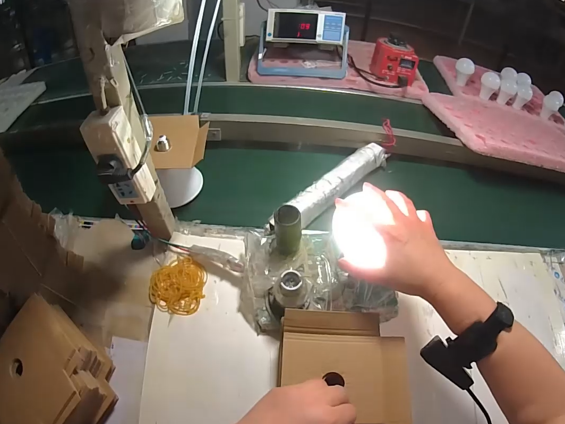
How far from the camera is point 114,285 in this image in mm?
499

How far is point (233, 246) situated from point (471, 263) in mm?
430

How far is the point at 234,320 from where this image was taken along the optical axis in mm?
457

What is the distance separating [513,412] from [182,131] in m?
0.665

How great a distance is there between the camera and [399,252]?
33.3cm

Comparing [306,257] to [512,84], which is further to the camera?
[512,84]

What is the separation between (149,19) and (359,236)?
0.316 metres

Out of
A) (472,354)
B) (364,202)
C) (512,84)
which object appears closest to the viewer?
(472,354)

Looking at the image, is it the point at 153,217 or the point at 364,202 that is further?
the point at 153,217

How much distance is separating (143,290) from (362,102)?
78.3 cm

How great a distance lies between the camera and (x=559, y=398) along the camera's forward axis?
0.182m

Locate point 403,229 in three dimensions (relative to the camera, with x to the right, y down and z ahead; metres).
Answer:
(0.137, 0.019, 0.351)

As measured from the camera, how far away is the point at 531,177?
68.4 centimetres

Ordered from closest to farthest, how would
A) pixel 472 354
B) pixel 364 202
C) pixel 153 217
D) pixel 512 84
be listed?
1. pixel 472 354
2. pixel 364 202
3. pixel 153 217
4. pixel 512 84

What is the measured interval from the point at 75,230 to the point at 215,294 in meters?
0.338

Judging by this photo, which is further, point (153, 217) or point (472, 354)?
point (153, 217)

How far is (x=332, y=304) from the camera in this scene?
453mm

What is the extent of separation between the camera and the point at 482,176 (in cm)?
70.0

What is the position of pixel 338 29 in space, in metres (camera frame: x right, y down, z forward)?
(0.133, -0.499, 0.782)

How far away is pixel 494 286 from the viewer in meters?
0.490

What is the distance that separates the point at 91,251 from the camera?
529 millimetres

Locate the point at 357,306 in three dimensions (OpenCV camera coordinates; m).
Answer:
(0.108, 0.138, 0.452)

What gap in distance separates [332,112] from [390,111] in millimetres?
174
